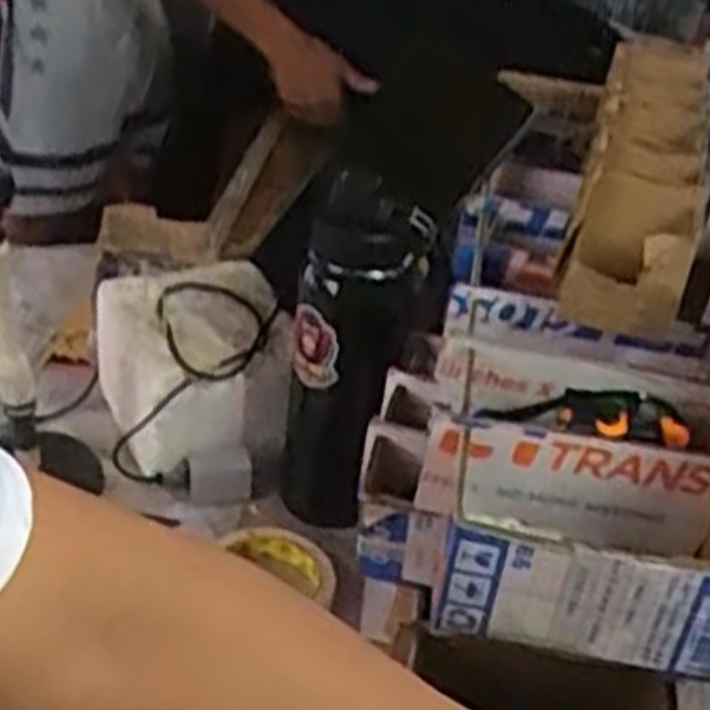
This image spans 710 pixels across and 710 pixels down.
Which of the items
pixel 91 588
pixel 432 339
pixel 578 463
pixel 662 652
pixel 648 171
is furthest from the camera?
pixel 432 339

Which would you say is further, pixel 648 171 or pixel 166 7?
pixel 166 7

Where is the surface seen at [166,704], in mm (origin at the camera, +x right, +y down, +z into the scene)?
(-68, 126, 403)

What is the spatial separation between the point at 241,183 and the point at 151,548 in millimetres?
1265

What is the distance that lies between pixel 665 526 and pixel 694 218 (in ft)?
0.584

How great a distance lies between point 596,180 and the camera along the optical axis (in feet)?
2.359

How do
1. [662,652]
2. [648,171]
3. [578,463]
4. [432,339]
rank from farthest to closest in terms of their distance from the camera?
[432,339]
[648,171]
[578,463]
[662,652]

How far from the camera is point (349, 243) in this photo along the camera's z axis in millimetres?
778

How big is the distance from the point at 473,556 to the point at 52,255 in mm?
748

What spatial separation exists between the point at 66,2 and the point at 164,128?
25.6 cm

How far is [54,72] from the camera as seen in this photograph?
171.8cm

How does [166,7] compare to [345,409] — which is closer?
[345,409]

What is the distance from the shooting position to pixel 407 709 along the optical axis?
0.436 metres

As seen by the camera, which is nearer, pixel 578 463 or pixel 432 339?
pixel 578 463

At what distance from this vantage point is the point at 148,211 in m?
1.168

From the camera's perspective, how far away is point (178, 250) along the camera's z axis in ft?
3.728

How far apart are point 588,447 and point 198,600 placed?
0.289 metres

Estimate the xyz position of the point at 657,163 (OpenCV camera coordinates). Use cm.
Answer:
(19.5, -12.3, 75.5)

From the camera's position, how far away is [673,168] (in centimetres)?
73.7

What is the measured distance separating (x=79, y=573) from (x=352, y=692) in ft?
0.379

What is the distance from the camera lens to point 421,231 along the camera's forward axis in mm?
784

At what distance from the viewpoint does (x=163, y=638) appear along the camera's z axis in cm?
39.5

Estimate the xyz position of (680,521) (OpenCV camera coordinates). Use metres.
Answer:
(0.181, 0.093, 0.633)
